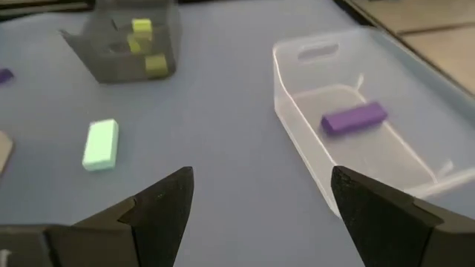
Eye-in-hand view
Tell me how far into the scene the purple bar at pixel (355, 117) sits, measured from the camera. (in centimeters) About 27.7 cm.
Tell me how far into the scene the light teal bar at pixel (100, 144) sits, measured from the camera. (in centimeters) About 26.3 cm.
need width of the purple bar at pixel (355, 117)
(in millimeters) About 28 mm.
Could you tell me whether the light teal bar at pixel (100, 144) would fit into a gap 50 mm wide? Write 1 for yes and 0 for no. 1
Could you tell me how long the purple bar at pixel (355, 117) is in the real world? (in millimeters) About 78 mm.
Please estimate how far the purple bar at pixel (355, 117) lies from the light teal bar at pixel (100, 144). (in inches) About 11.4 in.
